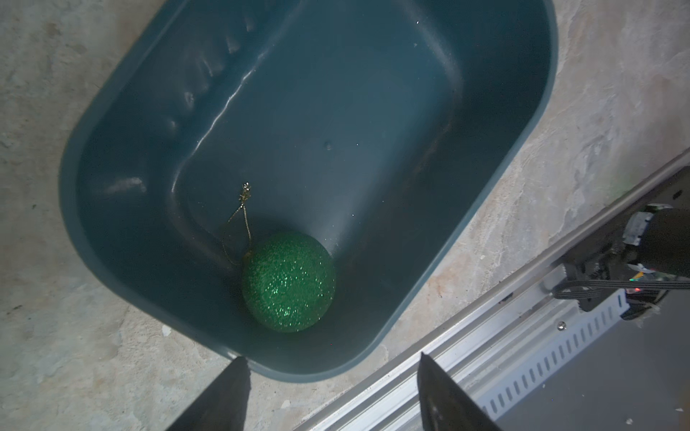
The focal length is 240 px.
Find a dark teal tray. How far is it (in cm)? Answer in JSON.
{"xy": [372, 108], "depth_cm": 17.9}
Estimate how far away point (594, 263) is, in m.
0.26
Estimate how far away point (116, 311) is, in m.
0.16
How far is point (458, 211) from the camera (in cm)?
15.4
